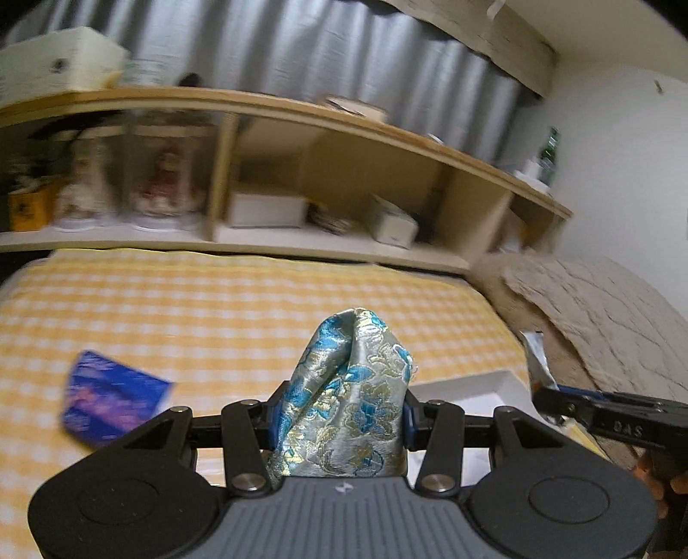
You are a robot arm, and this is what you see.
Looking through the camera, pixel 325,234 is about 73 centimetres away.
Looking through the camera, pixel 249,451 is about 7 centimetres away.
Looking through the camera, pixel 575,89 is about 71 centimetres away.
Looking through the camera, pixel 319,438 is about 10 centimetres away.
